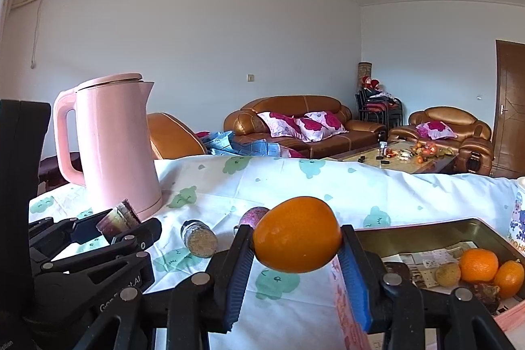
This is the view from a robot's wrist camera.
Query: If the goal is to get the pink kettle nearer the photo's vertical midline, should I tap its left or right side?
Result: left
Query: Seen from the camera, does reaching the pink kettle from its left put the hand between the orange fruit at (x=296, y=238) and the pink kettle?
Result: no
